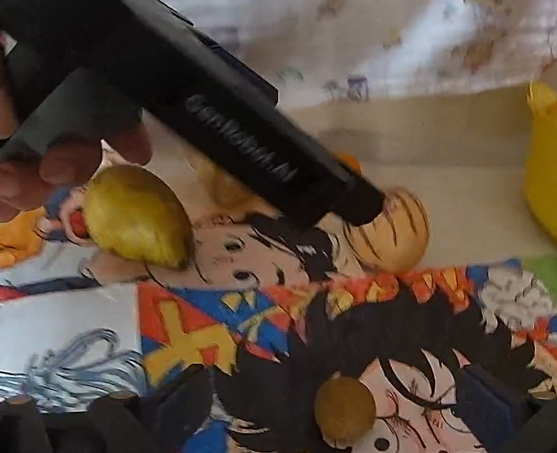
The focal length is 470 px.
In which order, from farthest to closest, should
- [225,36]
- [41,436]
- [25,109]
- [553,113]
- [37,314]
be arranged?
[553,113]
[225,36]
[37,314]
[25,109]
[41,436]

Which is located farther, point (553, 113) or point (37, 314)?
point (553, 113)

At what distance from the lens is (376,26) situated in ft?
1.073

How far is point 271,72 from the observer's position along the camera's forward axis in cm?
32.7

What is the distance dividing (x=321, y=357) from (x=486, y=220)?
0.688 feet

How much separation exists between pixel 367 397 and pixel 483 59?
29.3cm

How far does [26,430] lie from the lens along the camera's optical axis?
0.226ft

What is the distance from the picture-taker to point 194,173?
357mm

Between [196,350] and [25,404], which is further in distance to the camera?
[196,350]

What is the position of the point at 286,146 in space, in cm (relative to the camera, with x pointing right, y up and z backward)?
(0.2, 2.3, -13.5)

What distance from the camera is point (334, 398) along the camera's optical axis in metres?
0.191

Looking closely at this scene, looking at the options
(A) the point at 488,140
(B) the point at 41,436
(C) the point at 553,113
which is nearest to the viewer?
(B) the point at 41,436

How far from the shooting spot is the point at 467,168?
1.429ft

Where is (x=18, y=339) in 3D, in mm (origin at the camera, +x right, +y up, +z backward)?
(-133, -53, -208)

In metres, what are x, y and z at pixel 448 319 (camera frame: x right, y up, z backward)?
(0.099, -0.054, -0.263)

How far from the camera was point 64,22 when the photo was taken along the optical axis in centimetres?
10.9

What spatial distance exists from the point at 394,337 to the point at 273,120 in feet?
0.524

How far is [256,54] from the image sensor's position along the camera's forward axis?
305 mm

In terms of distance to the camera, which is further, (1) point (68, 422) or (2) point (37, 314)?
(2) point (37, 314)

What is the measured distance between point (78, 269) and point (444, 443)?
221 mm

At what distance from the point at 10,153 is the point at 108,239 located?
0.108m

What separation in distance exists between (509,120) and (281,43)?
25.5 cm

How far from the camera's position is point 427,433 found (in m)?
0.198
